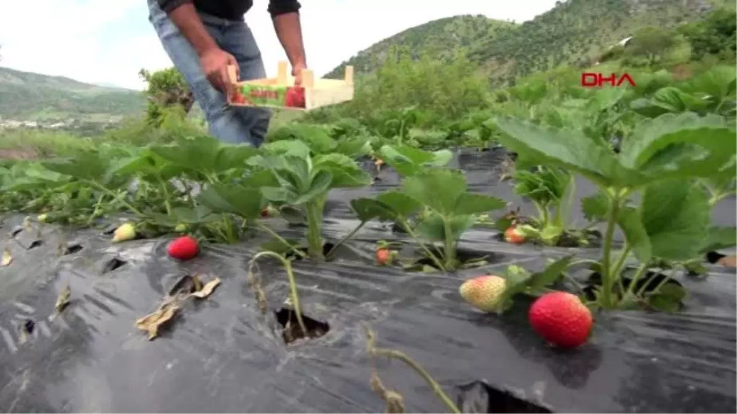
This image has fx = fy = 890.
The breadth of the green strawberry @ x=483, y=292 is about 3.0 centimetres.
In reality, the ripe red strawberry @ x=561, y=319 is 3.4 centimetres wide.
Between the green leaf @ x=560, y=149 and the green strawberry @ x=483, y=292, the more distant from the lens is the green strawberry.
